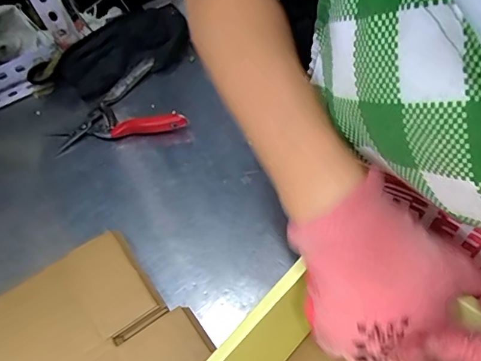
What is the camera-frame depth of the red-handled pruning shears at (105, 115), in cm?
52.7
